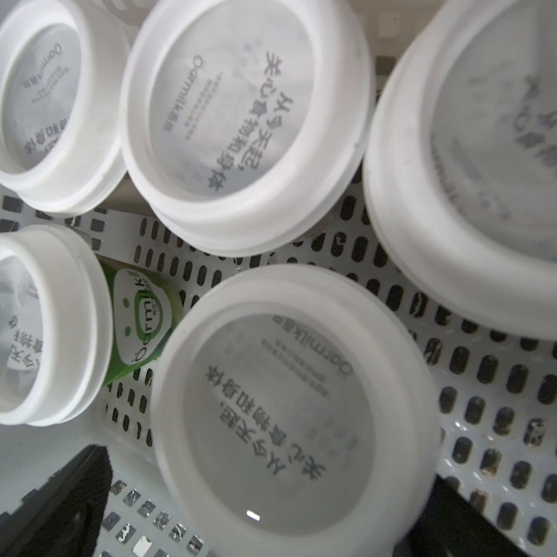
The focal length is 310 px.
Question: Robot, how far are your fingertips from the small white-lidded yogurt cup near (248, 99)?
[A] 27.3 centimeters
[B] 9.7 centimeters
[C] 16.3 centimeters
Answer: [B] 9.7 centimeters

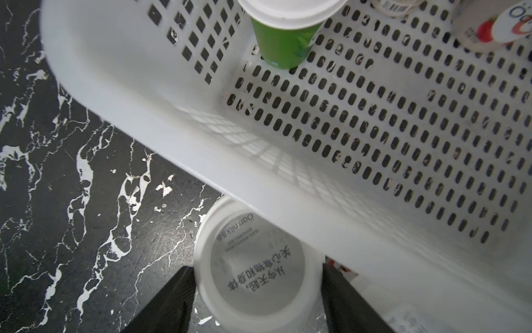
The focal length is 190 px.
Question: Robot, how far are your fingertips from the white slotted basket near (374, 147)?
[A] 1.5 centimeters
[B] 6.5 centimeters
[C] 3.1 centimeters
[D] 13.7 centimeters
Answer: [D] 13.7 centimeters

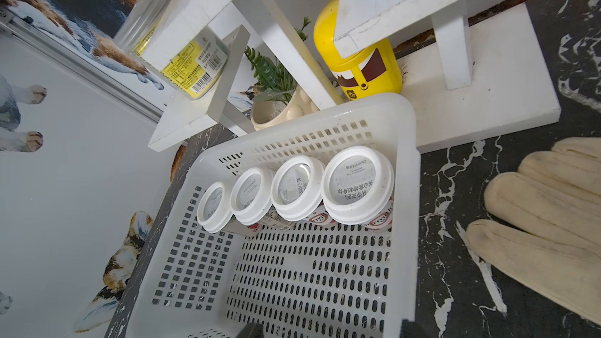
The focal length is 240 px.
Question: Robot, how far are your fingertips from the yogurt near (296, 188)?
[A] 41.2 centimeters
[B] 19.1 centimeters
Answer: [B] 19.1 centimeters

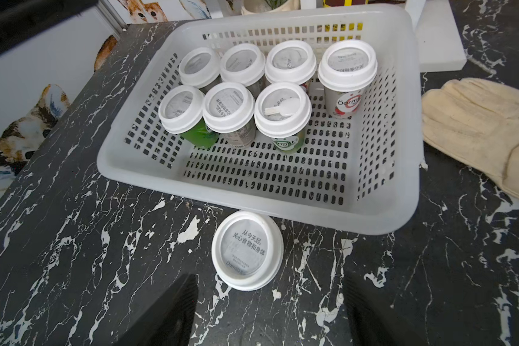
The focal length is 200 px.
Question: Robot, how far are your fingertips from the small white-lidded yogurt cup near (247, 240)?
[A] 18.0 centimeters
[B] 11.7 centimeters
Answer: [B] 11.7 centimeters

